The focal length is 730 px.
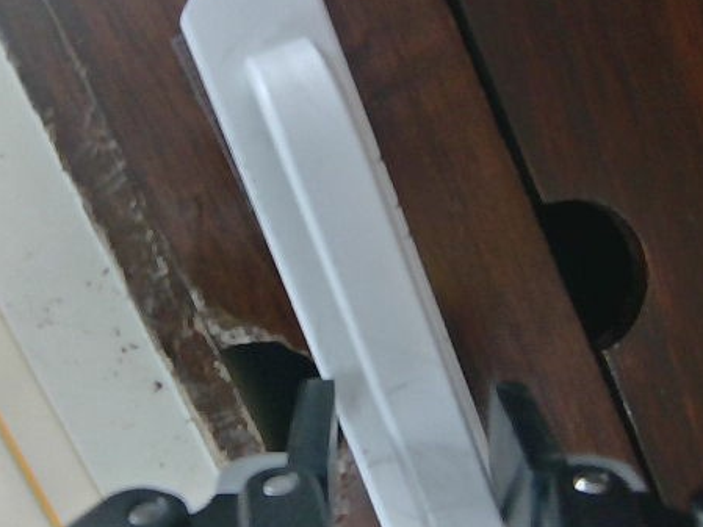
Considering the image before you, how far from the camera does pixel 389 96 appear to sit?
0.522 feet

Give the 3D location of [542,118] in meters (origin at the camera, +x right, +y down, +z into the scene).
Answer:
(0.043, -0.033, 0.164)

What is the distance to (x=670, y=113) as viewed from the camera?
0.552 ft

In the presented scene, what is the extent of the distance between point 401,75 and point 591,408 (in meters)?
0.090

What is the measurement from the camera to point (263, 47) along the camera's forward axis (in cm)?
14.8

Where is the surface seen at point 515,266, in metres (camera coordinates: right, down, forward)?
(0.038, 0.001, 0.168)

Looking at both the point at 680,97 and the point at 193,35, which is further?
the point at 680,97

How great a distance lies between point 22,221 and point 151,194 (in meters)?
0.030

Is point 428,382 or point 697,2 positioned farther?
point 697,2

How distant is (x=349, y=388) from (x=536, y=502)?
0.044 meters

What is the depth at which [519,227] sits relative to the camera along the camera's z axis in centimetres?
16.7

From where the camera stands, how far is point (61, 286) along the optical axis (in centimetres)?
16.4

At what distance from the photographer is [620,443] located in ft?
0.585

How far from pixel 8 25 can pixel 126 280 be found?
0.189 feet

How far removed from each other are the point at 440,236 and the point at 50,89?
0.089 metres

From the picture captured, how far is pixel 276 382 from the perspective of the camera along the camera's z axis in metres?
0.166

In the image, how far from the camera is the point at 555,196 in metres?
0.168

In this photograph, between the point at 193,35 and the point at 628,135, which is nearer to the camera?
the point at 193,35

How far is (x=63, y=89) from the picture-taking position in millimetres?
151

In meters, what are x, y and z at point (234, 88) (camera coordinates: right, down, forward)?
(-0.024, -0.036, 0.148)
